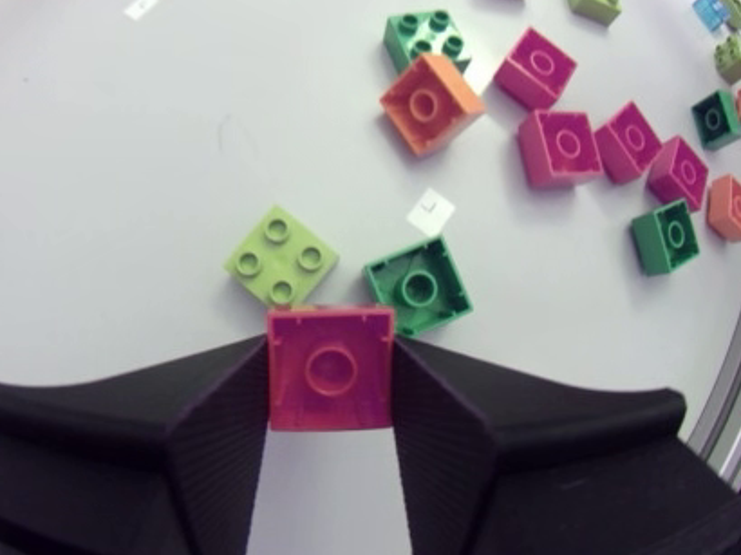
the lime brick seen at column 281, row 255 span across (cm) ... 3.2
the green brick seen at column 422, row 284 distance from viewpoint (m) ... 0.153
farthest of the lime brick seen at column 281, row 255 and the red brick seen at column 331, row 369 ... lime brick
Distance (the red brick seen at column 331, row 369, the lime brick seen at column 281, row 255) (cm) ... 5.9
